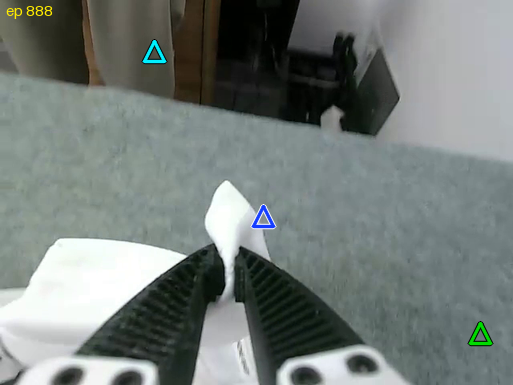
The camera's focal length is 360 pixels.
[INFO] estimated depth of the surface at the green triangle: 0.311 m
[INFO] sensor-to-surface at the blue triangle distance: 0.360 m
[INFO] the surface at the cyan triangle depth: 0.662 m
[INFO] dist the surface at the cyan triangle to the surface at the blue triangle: 0.450 m
